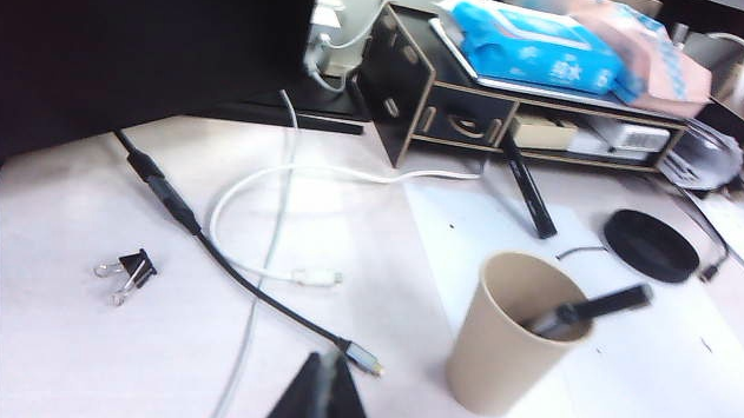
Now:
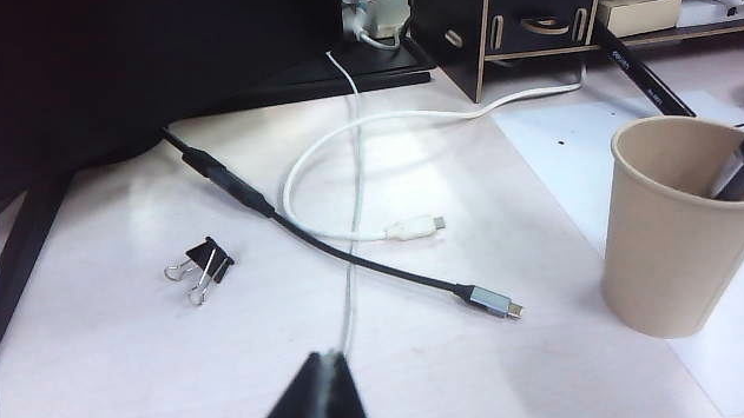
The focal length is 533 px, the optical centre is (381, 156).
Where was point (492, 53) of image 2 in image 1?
[419, 133]
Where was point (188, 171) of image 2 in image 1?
[127, 169]
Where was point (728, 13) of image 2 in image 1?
[608, 150]
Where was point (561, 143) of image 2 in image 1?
[452, 226]
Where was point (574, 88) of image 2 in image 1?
[475, 178]
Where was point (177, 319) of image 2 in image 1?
[97, 315]
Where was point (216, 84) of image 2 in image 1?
[176, 100]
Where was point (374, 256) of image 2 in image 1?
[277, 294]
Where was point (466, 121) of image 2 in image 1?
[382, 185]
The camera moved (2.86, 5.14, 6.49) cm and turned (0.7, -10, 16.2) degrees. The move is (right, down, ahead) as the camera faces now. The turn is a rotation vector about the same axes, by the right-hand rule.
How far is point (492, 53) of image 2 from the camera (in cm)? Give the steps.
Match in image 1: (419, 133)
Lens distortion: small
Without the rotation = (419, 133) rotated by (-0.7, 10, -16.2) degrees = (506, 116)
Disparity in y = 116 - 53 = 63 px
Pixels from centre = 116 - 156 = -40 px
Depth = (focal length * move down - pixels from centre * move ahead) / disparity = (533 * 5.14 - (-40) * 6.49) / 63 = (2739.62 - (-259.6)) / 63 = 2999.22 / 63 = 47.6 cm
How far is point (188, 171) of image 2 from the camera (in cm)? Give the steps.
Match in image 1: (127, 169)
Lens distortion: small
Without the rotation = (127, 169) rotated by (-0.7, 10, -16.2) degrees = (245, 228)
Disparity in x = 245 - 188 = 57 px
Pixels from centre = 245 - 381 = -136 px
Depth = (focal length * move right - pixels from centre * move ahead) / disparity = (533 * 2.86 - (-136) * 6.49) / 57 = (1524.38 - (-882.64)) / 57 = 2407.02 / 57 = 42.2 cm
